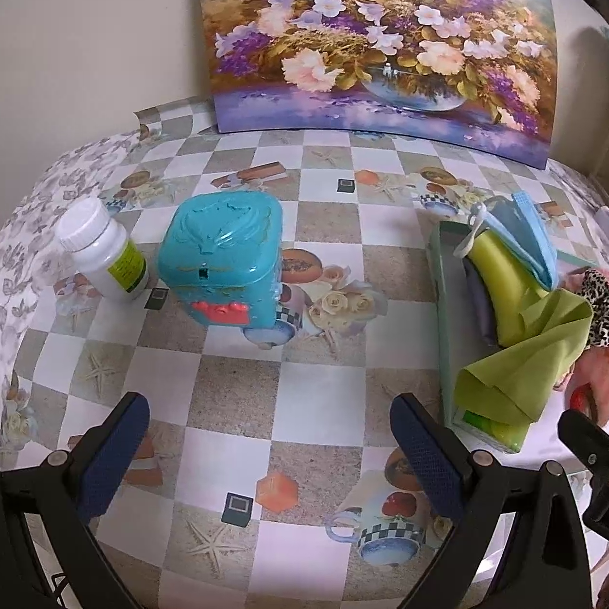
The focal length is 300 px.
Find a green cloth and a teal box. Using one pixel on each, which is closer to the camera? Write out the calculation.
Green cloth: at (507, 386), depth ≈ 14.7 cm
Teal box: at (219, 255), depth ≈ 17.7 cm
Compare the depths: 14.7 < 17.7
Answer: green cloth
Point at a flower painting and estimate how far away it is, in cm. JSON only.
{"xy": [375, 71], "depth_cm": 30.2}
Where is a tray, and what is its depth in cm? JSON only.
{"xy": [461, 345], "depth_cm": 20.8}
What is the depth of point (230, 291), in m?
0.182
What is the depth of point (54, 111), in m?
0.451
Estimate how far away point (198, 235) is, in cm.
18.5
